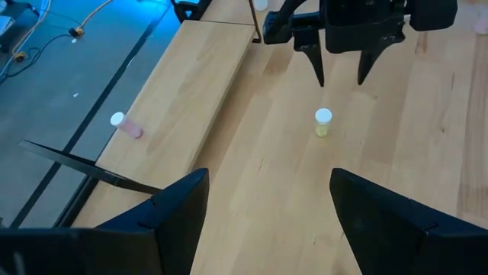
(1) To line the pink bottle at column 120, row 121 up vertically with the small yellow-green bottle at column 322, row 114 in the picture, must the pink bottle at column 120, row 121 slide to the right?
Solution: Yes.
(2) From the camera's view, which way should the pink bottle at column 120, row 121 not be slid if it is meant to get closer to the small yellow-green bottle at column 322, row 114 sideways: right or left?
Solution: Left.
